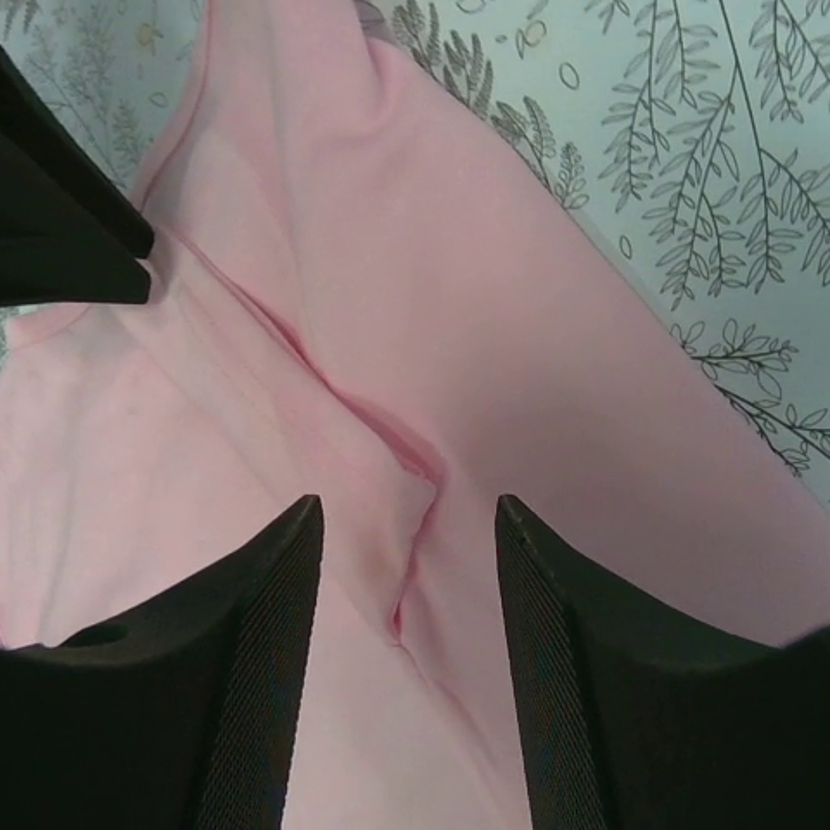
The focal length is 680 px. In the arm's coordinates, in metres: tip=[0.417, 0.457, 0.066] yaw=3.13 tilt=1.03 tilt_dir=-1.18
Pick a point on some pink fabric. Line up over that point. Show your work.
Pink fabric: pixel (384, 329)
Going straight down, the gripper lands at: (494, 497)
Gap right in the picture ≈ -0.036 m
Gap up in the picture ≈ 0.049 m
Picture right, in the arm's axes = (cos(yaw), sin(yaw)) = (cos(3.13), sin(3.13)) = (-1.000, 0.012)
Picture up, in the arm's axes = (-sin(yaw), cos(yaw)) = (-0.012, -1.000)
Move = gap right × picture right + gap up × picture up = -0.036 × (-1.000, 0.012) + 0.049 × (-0.012, -1.000) = (0.035, -0.049) m
Target = tip + move = (0.417, 0.457) + (0.035, -0.049) = (0.452, 0.408) m
Length of the move = √(0.035² + (-0.049)²) = 0.060 m
Already lined up (within 0.02 m)? 0.060 ≥ 0.02, so no
